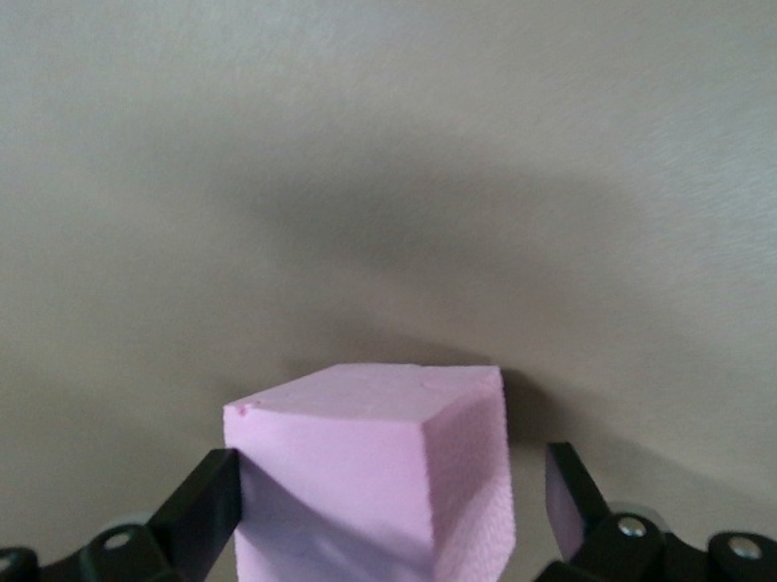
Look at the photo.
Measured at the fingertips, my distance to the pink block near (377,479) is 43mm.
